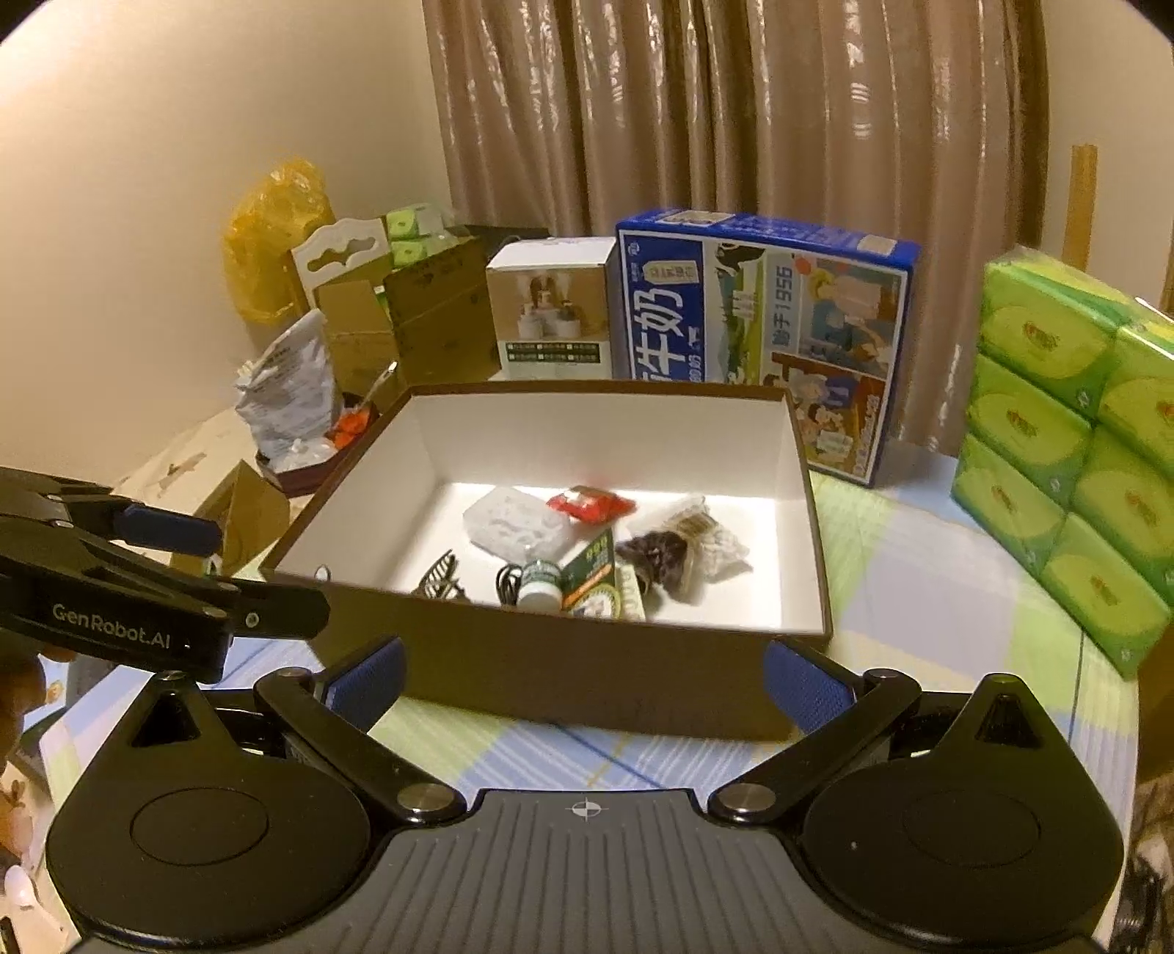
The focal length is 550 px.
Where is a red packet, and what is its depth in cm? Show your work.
Pixel: (590, 505)
Edge pixels: (550, 498), (629, 514)
Size in the image = √((629 - 550)² + (514 - 498)²) = 81 px
True size ≈ 7.3 cm
Depth = focal length · true size / size in the image = 550 · 7.3 / 81 = 49.6 cm
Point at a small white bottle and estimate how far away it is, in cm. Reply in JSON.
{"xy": [542, 584], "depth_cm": 38.0}
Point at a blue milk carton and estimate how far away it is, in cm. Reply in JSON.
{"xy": [762, 323], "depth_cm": 45.4}
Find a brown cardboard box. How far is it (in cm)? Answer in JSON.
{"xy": [588, 683], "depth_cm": 29.6}
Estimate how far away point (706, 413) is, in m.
0.442
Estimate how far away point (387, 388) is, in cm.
120.6
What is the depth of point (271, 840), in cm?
4.3
